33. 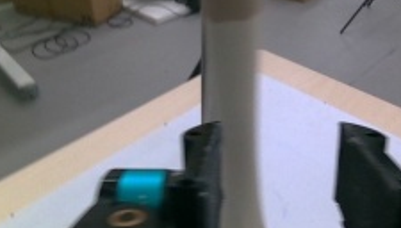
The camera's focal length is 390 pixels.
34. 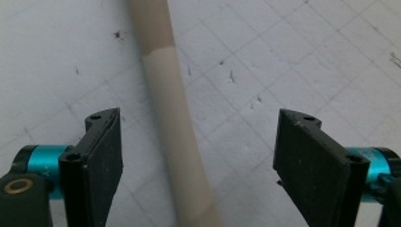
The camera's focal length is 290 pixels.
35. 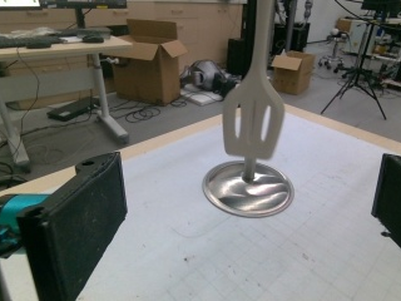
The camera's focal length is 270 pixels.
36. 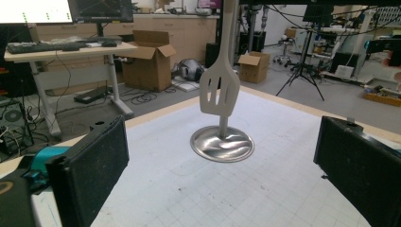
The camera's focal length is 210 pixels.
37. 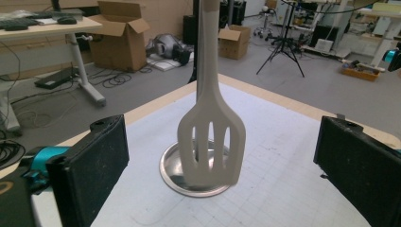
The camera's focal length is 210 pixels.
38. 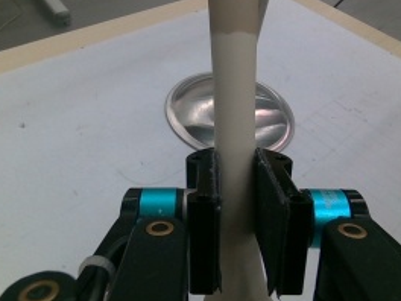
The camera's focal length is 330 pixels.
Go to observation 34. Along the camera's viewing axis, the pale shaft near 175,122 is 0.12 metres out.
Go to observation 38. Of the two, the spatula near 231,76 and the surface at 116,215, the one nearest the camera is the spatula near 231,76.
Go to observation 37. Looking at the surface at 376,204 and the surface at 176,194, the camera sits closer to the surface at 376,204.
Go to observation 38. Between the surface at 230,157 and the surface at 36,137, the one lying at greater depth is the surface at 36,137.
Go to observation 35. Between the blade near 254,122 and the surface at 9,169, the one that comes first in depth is the blade near 254,122.
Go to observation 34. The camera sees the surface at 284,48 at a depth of 0.15 metres.
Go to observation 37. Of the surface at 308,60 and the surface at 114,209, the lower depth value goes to the surface at 114,209.
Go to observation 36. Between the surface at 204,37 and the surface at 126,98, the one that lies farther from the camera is the surface at 204,37.
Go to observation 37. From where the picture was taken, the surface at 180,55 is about 2.42 metres away.
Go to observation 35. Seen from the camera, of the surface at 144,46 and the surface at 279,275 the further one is the surface at 144,46.
